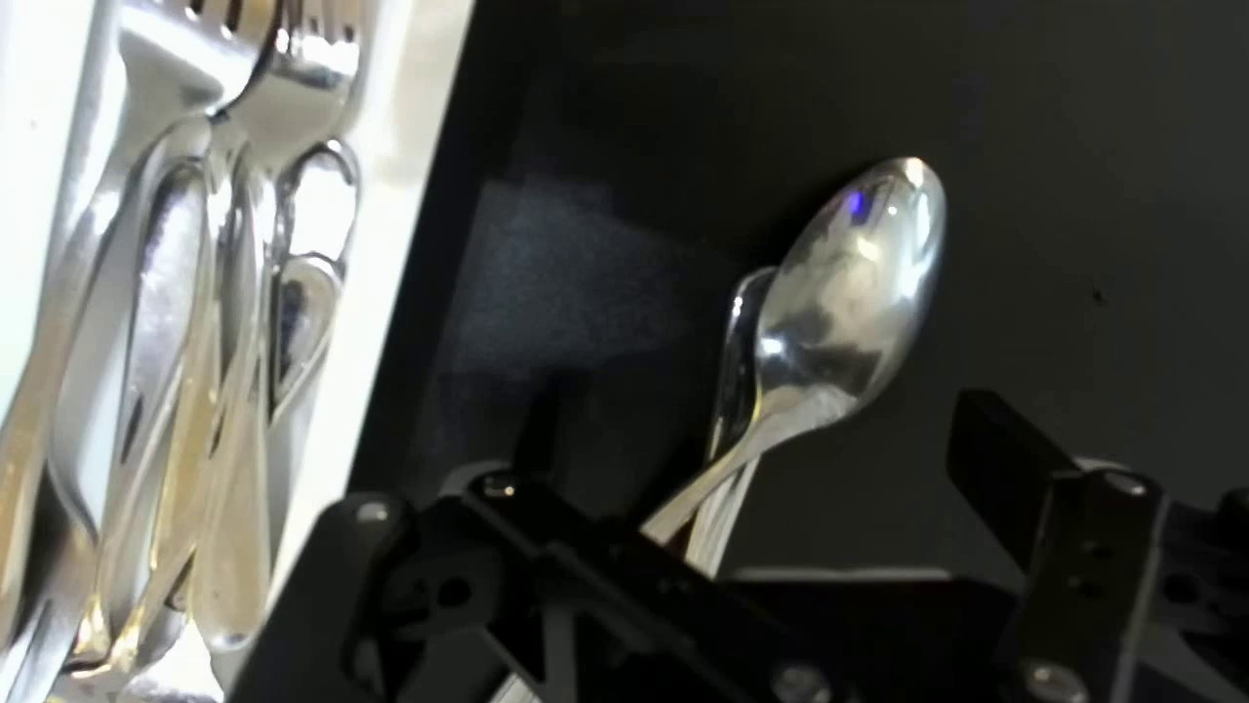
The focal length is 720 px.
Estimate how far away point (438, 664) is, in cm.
19.1
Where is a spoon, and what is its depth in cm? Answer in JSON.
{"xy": [847, 296], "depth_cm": 16.4}
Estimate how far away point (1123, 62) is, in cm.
17.0
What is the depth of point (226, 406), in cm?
16.0
